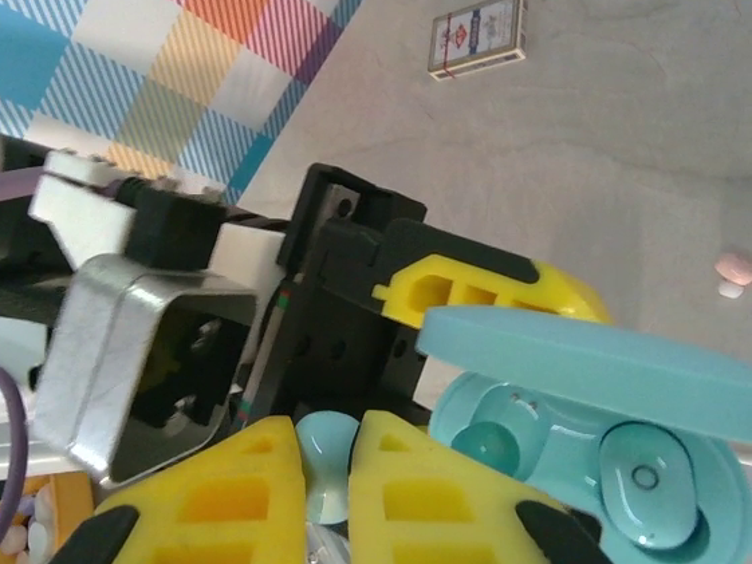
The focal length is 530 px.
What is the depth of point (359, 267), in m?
0.139
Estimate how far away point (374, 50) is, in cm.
58.9
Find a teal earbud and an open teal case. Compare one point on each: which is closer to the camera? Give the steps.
Teal earbud: pixel (326, 460), depth ≈ 8.4 cm
Open teal case: pixel (567, 453), depth ≈ 10.5 cm
Comparison: 8.4 < 10.5
Closer to the camera: teal earbud
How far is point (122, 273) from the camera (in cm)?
10.1
